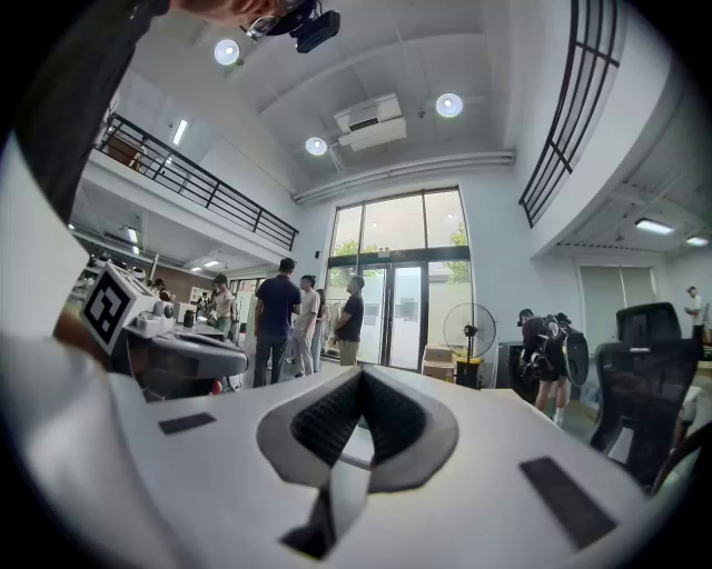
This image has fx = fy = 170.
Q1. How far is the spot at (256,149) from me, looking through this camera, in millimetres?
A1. 3437 mm, roughly.

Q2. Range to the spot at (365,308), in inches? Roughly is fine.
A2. It's about 157 in away.

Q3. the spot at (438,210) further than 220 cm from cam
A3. yes

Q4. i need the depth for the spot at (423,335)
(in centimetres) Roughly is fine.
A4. That's 336 cm.

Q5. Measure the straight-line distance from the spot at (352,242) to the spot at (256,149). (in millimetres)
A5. Looks like 3793 mm.

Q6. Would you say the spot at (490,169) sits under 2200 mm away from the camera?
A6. no

